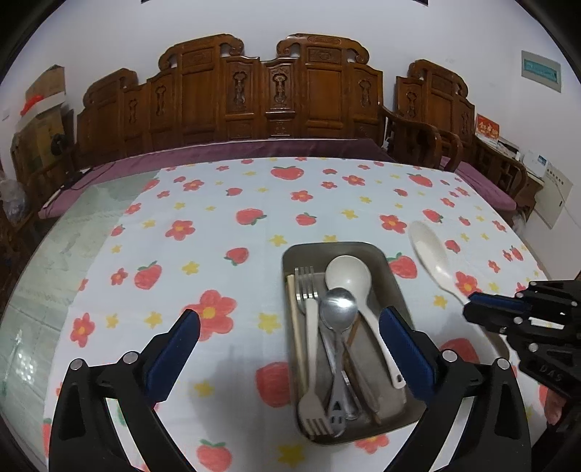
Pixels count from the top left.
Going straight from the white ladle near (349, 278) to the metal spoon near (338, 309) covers 42 mm.
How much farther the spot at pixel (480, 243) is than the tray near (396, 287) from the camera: 136 mm.
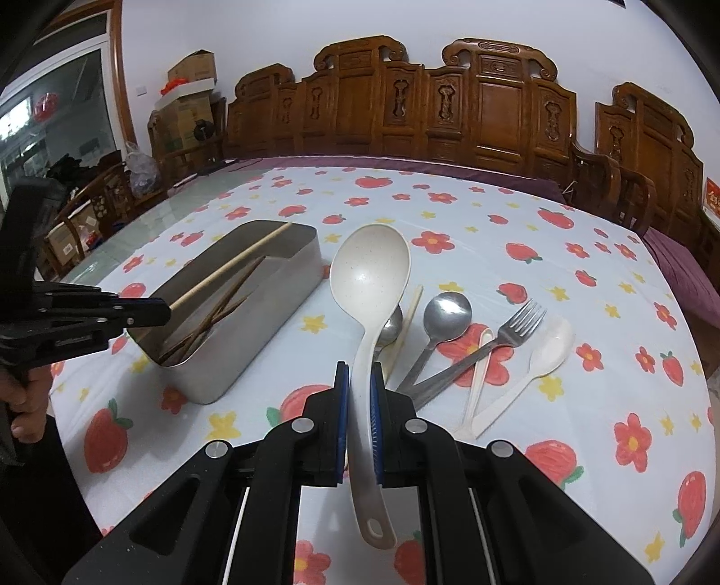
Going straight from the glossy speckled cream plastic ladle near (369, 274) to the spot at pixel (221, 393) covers 156 mm.
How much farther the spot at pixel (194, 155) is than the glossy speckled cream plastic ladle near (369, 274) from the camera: 1292 mm.
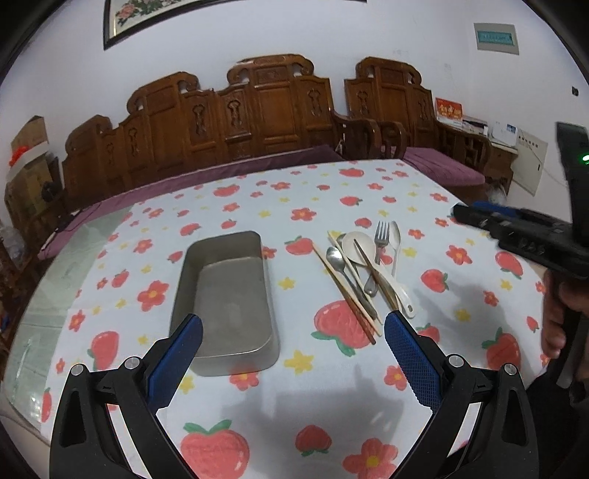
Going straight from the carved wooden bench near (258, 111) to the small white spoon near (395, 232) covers 1165 mm.
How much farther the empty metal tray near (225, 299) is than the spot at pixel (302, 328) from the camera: 43 mm.
